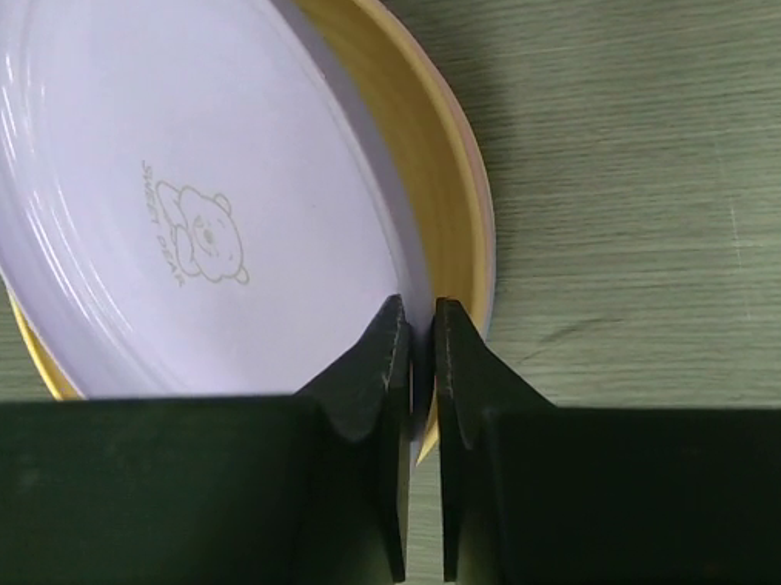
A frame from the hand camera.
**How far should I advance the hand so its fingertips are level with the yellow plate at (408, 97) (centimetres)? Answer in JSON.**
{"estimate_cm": 6.1}

